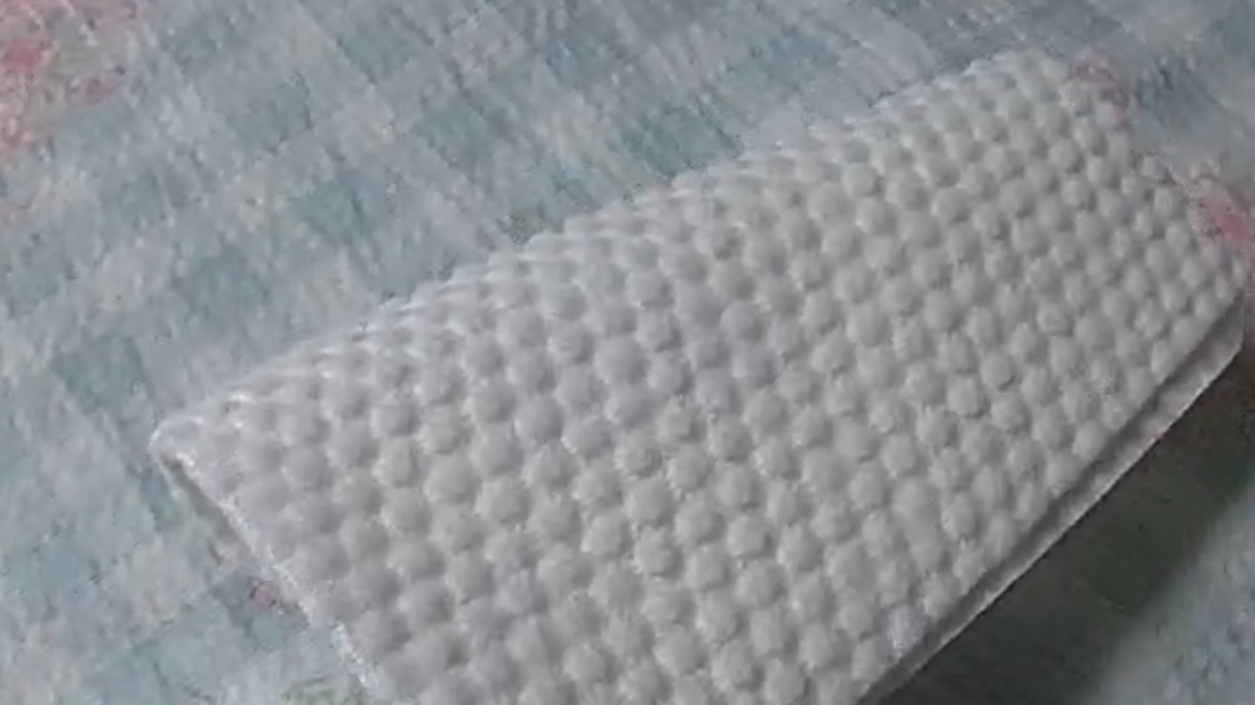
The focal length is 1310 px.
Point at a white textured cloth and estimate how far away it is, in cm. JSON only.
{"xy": [630, 503], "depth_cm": 10.1}
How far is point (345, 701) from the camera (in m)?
0.13
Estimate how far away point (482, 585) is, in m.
0.10
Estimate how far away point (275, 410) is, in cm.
10.0
